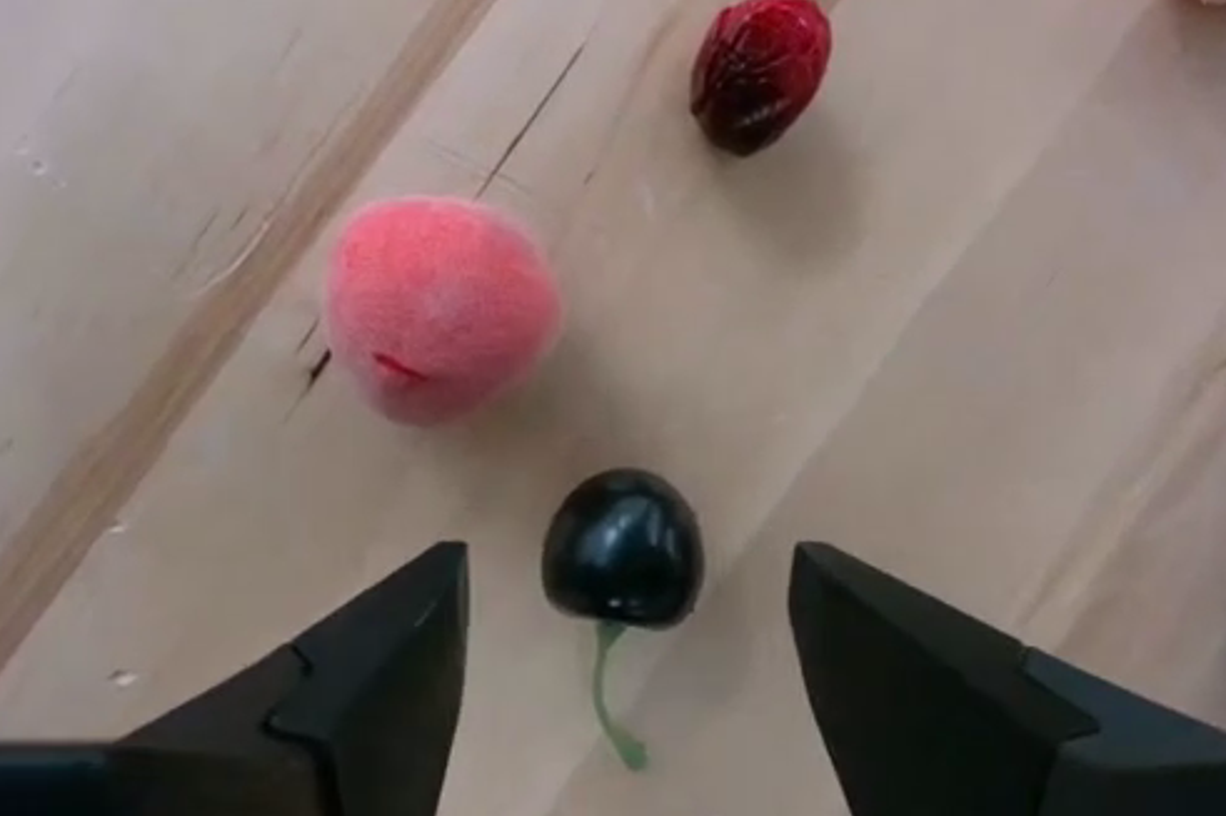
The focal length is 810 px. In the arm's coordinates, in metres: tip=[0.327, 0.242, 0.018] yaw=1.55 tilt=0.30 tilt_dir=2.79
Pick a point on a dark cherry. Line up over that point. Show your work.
Dark cherry: pixel (620, 547)
Going straight down, the gripper lands at: (633, 568)
Gap right in the picture ≈ -0.002 m
Gap up in the picture ≈ 0.004 m
Picture right, in the arm's axes = (cos(yaw), sin(yaw)) = (cos(1.55), sin(1.55)) = (0.021, 1.000)
Picture up, in the arm's axes = (-sin(yaw), cos(yaw)) = (-1.000, 0.021)
Move = gap right × picture right + gap up × picture up = -0.002 × (0.021, 1.000) + 0.004 × (-1.000, 0.021) = (-0.004, -0.002) m
Goal = tip + move = (0.327, 0.242) + (-0.004, -0.002) = (0.323, 0.240) m
Length of the move = √((-0.004)² + (-0.002)²) = 0.004 m
Lined up already (within 0.02 m)? 0.004 < 0.02, so yes
